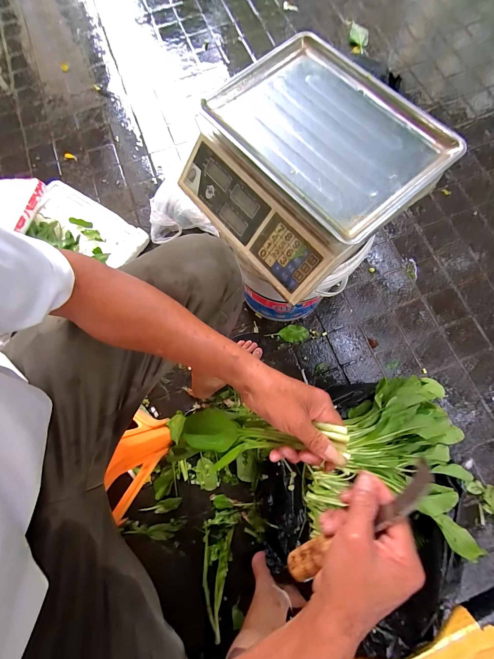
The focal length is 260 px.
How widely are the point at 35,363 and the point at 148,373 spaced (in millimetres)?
132

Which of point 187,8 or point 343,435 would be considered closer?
point 343,435

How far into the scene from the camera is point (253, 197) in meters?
0.420

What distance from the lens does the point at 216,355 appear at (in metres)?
0.284

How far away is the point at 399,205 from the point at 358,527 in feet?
1.239

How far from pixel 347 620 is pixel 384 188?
0.473 meters

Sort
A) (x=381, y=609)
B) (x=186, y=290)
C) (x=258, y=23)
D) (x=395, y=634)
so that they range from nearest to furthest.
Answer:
(x=381, y=609), (x=186, y=290), (x=395, y=634), (x=258, y=23)

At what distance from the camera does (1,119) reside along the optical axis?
3.817 ft

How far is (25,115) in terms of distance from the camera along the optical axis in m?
1.119

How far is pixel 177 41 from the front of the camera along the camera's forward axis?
1.140 meters

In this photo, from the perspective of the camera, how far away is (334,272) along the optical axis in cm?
46.9

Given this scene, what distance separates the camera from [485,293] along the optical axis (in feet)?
2.659

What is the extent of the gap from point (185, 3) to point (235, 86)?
50.16 inches

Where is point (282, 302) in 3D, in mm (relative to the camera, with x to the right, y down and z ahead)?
(82, -63, 613)

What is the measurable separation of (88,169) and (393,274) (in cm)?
115.4

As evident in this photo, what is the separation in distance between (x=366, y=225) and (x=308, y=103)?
0.796 feet

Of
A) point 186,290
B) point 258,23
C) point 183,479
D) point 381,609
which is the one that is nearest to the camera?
point 381,609

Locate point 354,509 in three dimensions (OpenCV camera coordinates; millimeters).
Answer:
(101, 170, 247)

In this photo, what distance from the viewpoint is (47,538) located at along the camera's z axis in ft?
0.931

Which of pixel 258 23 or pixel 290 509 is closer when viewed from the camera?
pixel 290 509

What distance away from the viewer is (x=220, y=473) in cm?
70.4

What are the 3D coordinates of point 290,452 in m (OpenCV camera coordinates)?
(0.048, 0.135, 0.287)

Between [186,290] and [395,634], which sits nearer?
[186,290]
